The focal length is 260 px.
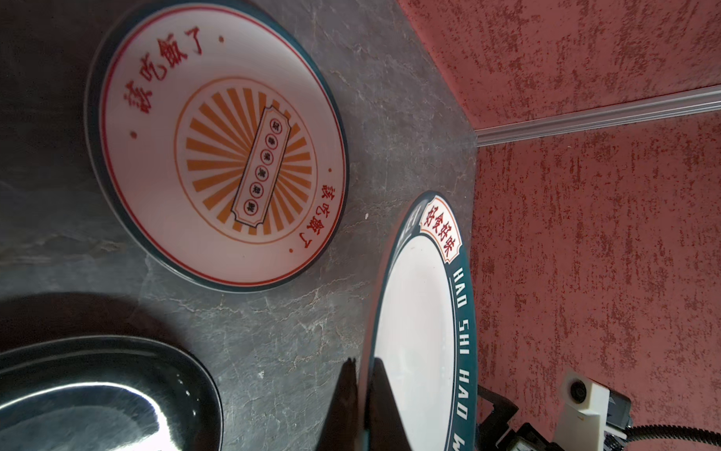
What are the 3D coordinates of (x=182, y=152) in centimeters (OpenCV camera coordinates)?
(-10.7, -4.1, 16.0)

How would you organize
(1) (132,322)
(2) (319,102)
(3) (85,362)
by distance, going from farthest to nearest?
(2) (319,102), (1) (132,322), (3) (85,362)

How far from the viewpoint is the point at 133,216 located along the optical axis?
0.133 meters

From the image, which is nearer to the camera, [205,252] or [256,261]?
[205,252]

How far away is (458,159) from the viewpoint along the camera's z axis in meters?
0.578

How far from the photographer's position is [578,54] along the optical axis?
45.0 centimetres

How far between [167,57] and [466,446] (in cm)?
30.2

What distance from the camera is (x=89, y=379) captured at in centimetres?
12.3

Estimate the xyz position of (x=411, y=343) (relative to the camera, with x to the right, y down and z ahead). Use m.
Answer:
(0.030, 0.064, 0.155)

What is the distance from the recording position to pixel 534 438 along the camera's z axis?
295 mm

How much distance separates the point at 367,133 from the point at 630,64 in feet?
1.694

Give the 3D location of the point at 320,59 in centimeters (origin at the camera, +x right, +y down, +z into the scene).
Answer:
(-3.8, -15.0, 25.5)

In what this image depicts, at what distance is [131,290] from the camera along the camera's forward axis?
0.481 feet

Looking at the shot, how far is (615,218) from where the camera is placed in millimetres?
573

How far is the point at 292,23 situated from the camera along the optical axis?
9.00 inches

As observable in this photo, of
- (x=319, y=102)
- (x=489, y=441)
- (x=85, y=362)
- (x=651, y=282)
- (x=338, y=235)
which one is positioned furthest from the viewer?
(x=651, y=282)

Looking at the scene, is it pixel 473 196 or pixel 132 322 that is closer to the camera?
pixel 132 322

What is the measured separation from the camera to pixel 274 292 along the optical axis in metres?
0.218

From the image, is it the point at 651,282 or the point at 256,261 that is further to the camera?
the point at 651,282

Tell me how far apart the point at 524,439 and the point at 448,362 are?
19.3cm

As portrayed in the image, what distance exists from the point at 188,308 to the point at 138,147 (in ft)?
0.303

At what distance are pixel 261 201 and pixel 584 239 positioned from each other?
71.0 centimetres
